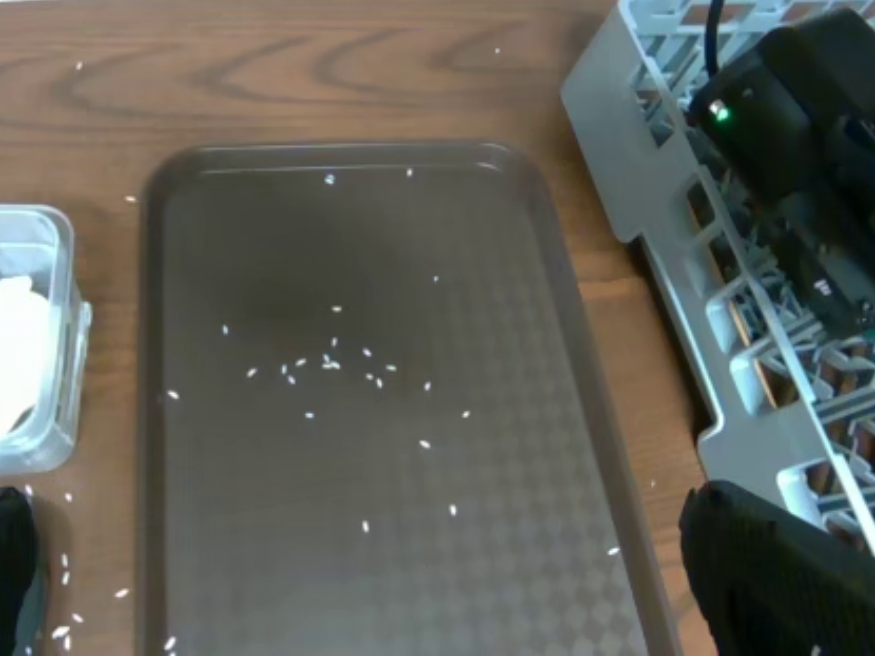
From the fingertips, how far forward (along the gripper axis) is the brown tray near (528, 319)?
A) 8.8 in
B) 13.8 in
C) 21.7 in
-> B)
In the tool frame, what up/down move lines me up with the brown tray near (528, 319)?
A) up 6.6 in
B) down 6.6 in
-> B)
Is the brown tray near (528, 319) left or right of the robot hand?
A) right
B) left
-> A)
